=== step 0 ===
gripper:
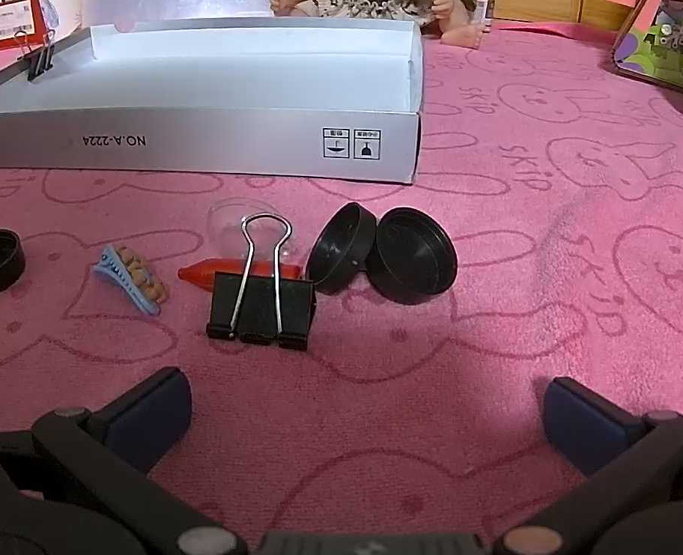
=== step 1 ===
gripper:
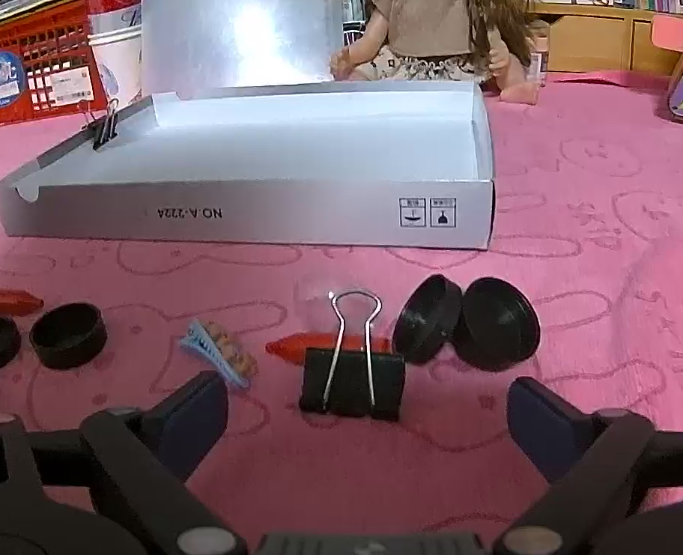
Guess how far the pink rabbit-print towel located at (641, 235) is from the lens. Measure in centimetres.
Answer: roughly 26.7 centimeters
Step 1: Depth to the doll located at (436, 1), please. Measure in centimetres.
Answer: roughly 50.7 centimeters
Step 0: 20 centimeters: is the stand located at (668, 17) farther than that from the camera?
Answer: yes
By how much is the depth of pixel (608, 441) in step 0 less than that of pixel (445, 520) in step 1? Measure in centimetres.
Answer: 4.6 centimeters
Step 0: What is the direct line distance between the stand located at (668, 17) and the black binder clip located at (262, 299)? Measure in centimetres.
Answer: roughly 46.3 centimeters
